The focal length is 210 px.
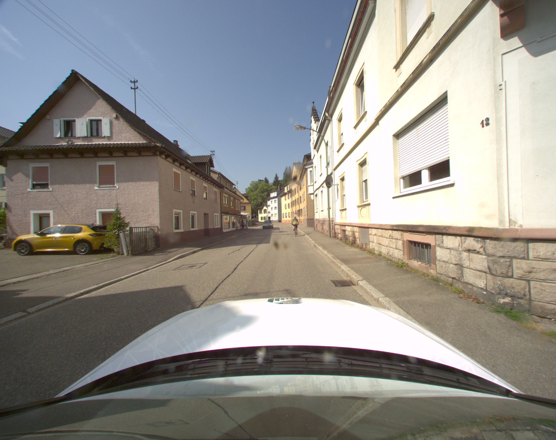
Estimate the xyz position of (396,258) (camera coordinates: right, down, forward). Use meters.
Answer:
(3.28, 1.13, 5.97)

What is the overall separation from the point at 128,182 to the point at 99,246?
12.3 feet

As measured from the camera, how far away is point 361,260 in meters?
6.61

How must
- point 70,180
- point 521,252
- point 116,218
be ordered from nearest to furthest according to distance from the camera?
point 521,252, point 116,218, point 70,180

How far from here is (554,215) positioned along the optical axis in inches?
108

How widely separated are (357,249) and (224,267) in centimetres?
531

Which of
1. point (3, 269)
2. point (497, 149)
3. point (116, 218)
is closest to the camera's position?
point (497, 149)

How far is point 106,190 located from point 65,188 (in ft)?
7.34

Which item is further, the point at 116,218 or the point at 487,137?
the point at 116,218

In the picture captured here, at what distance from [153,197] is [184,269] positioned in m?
6.84

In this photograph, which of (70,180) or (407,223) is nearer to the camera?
(407,223)

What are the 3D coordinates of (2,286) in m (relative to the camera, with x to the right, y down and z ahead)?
(-7.08, 1.68, 5.27)

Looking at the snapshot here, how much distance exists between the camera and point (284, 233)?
2193 centimetres

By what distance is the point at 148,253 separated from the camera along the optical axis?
10323mm

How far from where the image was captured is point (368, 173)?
27.8 feet

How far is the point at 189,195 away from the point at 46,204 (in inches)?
298

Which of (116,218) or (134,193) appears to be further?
(134,193)

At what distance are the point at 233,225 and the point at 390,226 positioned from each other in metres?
30.4

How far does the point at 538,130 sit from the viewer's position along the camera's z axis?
282 centimetres

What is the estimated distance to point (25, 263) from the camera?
25.8 feet

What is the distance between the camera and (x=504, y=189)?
3.07 meters

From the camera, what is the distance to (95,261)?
8.27 meters

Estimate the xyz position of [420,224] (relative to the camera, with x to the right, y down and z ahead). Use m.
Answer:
(3.27, 0.12, 4.89)
